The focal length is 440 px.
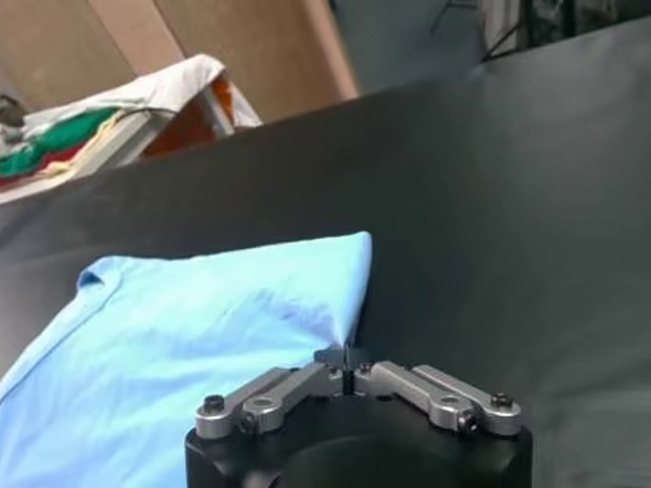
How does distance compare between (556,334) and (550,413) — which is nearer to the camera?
(550,413)

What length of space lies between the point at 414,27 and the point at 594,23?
1.368 meters

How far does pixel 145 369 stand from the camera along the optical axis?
0.281 meters

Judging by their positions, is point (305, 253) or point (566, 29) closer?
point (305, 253)

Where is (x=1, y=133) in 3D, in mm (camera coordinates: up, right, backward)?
(246, -720, -959)

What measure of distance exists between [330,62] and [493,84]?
5.212 ft

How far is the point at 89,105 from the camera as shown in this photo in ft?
3.132

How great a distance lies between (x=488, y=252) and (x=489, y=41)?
251.2 centimetres

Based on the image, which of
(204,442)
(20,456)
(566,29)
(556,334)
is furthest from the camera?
(566,29)

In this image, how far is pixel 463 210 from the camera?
0.964 feet

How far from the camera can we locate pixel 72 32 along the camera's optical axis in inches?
75.59

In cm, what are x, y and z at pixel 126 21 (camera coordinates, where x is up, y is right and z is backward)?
(90.9, -81.4, -177.9)

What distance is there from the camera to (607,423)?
0.171 meters

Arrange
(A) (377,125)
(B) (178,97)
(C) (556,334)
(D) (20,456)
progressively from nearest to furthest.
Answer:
1. (C) (556,334)
2. (D) (20,456)
3. (A) (377,125)
4. (B) (178,97)

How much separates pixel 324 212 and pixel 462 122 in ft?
0.466

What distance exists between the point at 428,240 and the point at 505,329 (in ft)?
0.278

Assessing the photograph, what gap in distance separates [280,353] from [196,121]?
106.6cm

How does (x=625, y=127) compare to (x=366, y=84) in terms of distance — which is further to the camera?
(x=366, y=84)

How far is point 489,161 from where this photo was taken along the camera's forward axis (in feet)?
1.053

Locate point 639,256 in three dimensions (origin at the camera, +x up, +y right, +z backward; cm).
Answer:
(-0.6, 15.8, -21.9)

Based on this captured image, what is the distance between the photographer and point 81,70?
2.008m

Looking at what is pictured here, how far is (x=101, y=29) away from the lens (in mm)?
1932

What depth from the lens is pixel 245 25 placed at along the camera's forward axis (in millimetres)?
1697
